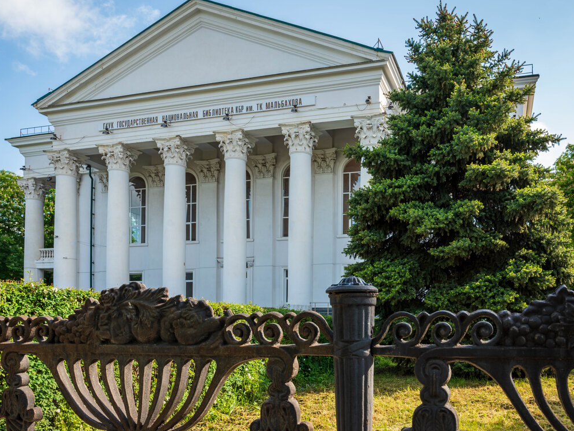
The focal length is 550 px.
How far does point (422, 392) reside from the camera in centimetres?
244

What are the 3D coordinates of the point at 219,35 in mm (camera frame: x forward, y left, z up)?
(25179, 3092, 8189)

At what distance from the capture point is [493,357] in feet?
7.72

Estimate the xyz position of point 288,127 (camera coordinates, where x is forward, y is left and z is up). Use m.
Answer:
(22.81, -0.04, 3.62)

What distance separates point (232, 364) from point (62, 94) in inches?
1053

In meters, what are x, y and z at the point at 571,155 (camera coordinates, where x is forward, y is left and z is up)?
(29.66, -15.06, 3.19)

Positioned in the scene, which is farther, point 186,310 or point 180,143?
point 180,143

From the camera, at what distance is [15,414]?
303 centimetres

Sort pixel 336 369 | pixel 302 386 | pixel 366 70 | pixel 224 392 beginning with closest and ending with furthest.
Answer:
1. pixel 336 369
2. pixel 224 392
3. pixel 302 386
4. pixel 366 70

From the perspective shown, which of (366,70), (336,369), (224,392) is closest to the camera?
(336,369)

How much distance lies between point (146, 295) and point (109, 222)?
23.0 meters

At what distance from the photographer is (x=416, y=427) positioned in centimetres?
239

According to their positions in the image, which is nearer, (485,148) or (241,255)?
(485,148)

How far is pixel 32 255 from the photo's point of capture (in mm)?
29004

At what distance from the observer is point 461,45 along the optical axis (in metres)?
14.3

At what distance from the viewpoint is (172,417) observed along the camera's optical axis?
285 cm

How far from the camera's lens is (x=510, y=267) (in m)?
12.2

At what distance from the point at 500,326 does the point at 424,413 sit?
487 mm

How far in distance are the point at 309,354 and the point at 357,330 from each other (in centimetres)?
25

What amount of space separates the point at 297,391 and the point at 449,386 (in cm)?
305

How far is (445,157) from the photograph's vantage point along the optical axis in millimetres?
13200

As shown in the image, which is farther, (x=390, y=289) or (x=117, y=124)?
(x=117, y=124)

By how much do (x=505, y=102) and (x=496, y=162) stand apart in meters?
1.97
